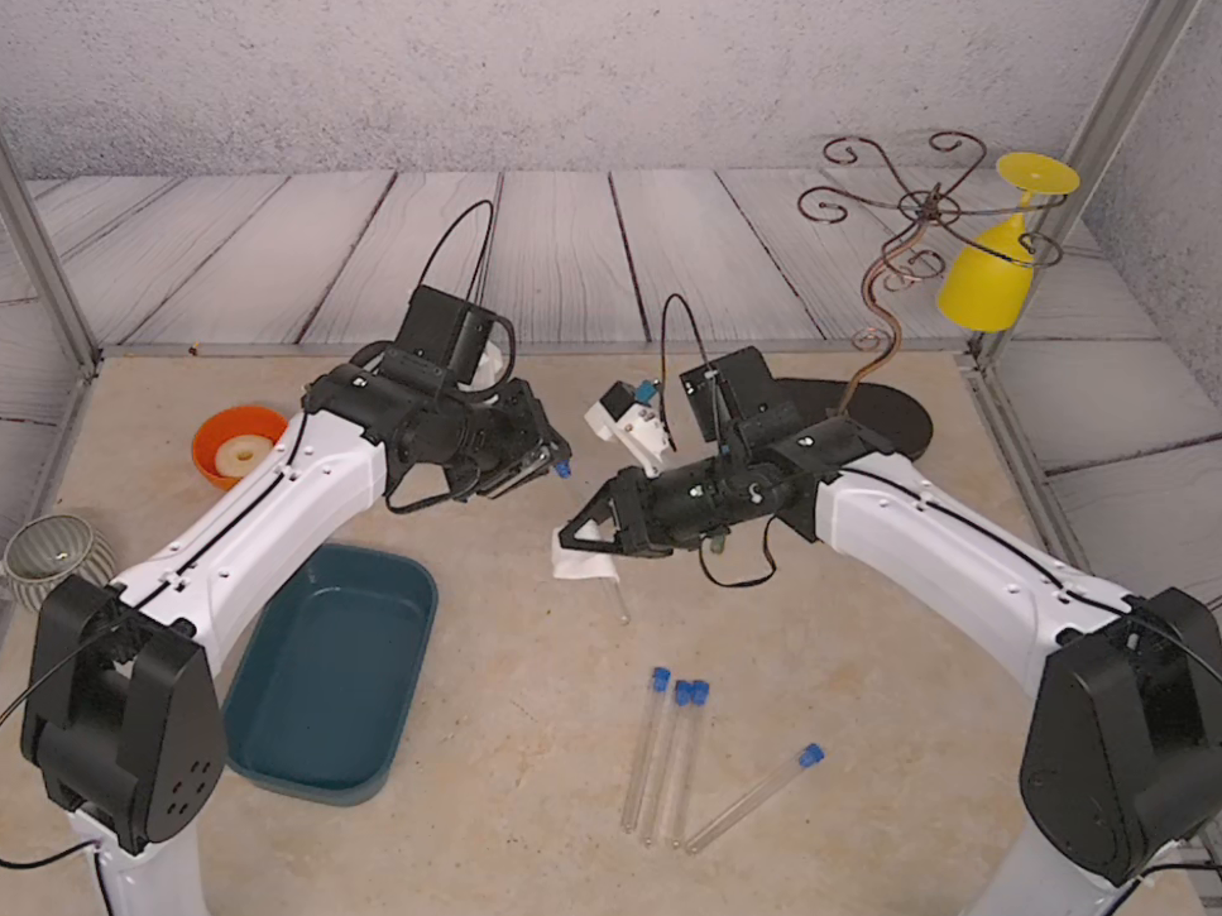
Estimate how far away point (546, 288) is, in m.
1.207
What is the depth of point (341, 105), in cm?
101.9
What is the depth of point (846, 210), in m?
0.903
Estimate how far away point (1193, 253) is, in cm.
91.7
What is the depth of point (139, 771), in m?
0.476
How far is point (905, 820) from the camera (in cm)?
85.3
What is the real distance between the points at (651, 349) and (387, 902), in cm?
74.6
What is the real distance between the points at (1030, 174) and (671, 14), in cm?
38.2
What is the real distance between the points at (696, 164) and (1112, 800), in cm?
77.5
